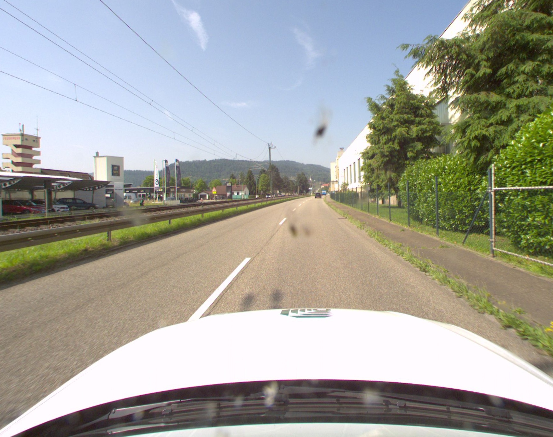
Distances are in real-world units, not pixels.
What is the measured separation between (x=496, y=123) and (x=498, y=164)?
4.19 ft

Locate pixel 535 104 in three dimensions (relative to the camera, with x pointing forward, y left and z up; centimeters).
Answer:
(614, -569, 246)

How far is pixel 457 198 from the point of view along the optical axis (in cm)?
909

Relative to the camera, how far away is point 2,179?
29159 mm

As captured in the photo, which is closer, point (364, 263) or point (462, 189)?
point (364, 263)

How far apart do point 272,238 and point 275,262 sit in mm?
3858

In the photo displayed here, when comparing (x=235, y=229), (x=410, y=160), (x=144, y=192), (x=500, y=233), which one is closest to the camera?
(x=500, y=233)

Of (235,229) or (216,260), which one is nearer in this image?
(216,260)

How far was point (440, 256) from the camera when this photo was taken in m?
6.69

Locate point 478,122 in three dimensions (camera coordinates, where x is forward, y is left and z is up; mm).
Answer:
(6961, -4916, 2290)

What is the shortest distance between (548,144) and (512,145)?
85 centimetres

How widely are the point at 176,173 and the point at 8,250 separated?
192 feet

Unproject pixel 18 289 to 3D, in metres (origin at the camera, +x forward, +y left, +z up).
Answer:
(5.47, 4.12, -1.11)

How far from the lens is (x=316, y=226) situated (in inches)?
569

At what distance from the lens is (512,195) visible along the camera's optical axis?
20.6 ft

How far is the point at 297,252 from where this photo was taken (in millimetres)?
8107

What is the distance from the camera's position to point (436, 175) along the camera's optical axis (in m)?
9.93

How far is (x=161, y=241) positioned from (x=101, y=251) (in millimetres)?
2371

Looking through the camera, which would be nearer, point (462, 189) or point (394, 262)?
point (394, 262)

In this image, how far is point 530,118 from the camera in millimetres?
6158

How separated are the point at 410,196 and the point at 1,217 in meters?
18.6

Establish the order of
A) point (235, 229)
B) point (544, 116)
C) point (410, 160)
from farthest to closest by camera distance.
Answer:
point (410, 160) → point (235, 229) → point (544, 116)

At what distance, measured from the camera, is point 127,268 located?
6.70 metres
